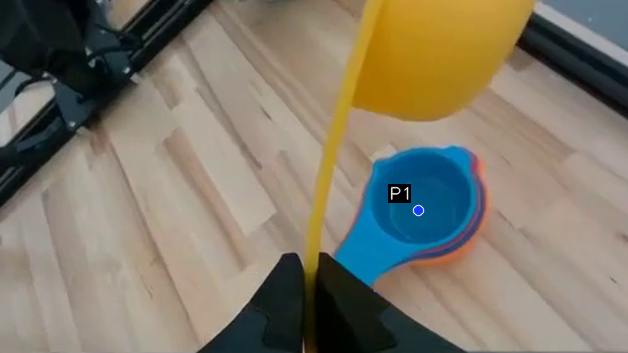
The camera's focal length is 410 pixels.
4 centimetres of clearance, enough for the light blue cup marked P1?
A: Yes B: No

B

